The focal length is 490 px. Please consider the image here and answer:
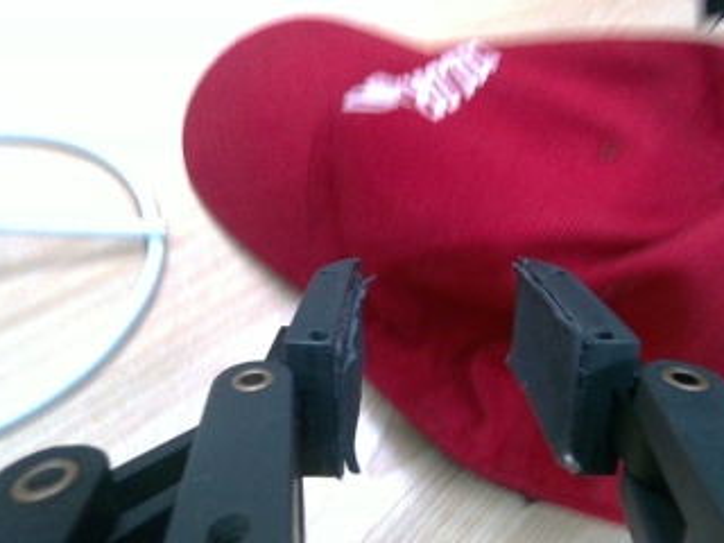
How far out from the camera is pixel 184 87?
0.246 metres

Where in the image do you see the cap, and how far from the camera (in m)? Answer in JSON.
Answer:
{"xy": [544, 204], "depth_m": 0.146}

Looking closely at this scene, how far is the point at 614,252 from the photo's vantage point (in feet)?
0.443

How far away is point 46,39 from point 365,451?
0.261m

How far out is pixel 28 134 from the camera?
0.214 m

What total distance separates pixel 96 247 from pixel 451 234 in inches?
5.17

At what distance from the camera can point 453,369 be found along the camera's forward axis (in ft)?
0.530

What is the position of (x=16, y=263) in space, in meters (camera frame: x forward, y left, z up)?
(0.180, 0.122, 0.003)

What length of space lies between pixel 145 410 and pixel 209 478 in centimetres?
11.5

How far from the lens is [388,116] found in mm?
173

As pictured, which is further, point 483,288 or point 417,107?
point 417,107

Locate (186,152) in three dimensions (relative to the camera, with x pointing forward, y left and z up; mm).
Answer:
(215, 75, 51)

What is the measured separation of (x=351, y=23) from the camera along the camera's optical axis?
239 mm

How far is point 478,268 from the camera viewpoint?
0.479 ft

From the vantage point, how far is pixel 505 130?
0.564 ft

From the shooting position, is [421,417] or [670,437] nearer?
[670,437]

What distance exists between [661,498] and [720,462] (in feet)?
0.049

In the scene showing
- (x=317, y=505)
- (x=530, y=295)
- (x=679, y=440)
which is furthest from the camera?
(x=317, y=505)
